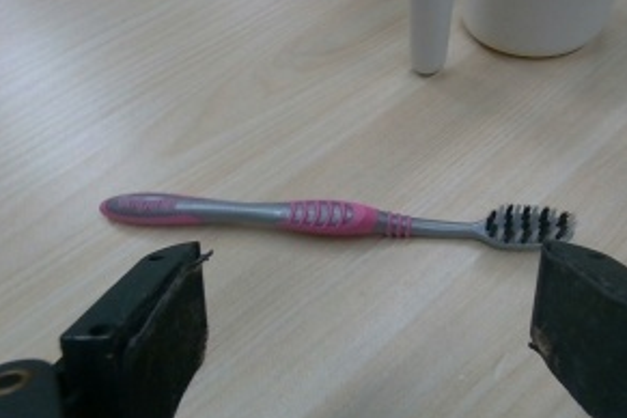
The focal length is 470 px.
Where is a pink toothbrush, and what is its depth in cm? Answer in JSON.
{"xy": [520, 227], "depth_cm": 16.8}
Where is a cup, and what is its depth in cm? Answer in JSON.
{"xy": [535, 16], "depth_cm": 20.7}
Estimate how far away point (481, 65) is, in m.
0.23
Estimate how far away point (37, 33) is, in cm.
28.9
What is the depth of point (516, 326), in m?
0.15
